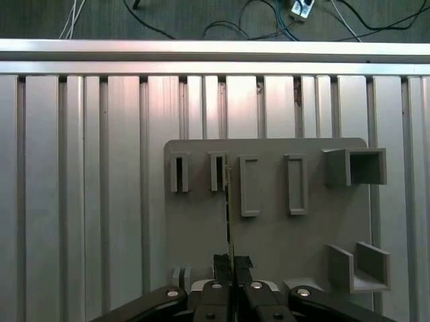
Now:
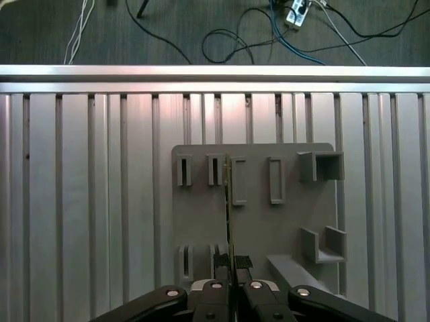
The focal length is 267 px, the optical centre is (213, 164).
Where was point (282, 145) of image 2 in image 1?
[303, 140]
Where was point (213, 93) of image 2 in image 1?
[216, 75]
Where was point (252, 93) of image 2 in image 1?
[265, 76]
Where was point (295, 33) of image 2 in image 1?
[300, 25]
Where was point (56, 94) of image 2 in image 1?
[18, 75]
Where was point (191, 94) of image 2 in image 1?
[189, 77]
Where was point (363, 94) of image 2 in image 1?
[402, 77]
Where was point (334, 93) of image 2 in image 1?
[366, 76]
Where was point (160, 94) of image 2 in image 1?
[150, 76]
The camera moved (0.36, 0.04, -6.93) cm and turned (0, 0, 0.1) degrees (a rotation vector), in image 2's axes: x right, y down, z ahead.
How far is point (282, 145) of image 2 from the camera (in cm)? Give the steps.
In image 1: (303, 140)
Lens distortion: small
With the camera's turn undone = (303, 140) rotated by (0, 0, -0.1) degrees = (303, 140)
Shift in x = 303 - 282 = 21 px
Pixels from centre = 303 - 213 = 90 px
Depth = (focal length × move right - pixels from centre × move ahead) / shift = (267 × 0.36 - 90 × (-6.93)) / 21 = (96.12 - (-623.7)) / 21 = 719.82 / 21 = 34.3 cm
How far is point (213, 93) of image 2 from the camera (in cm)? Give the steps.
In image 1: (216, 75)
Lens distortion: small
With the camera's turn undone = (216, 75) rotated by (0, 0, -0.1) degrees = (216, 75)
Shift in y = 75 - 93 = -18 px
Pixels from centre = 75 - 164 = -89 px
Depth = (focal length × move down - pixels from centre × move ahead) / shift = (267 × 0.04 - (-89) × (-6.93)) / (-18) = (10.68 - 616.77) / (-18) = -606.09 / (-18) = 33.7 cm
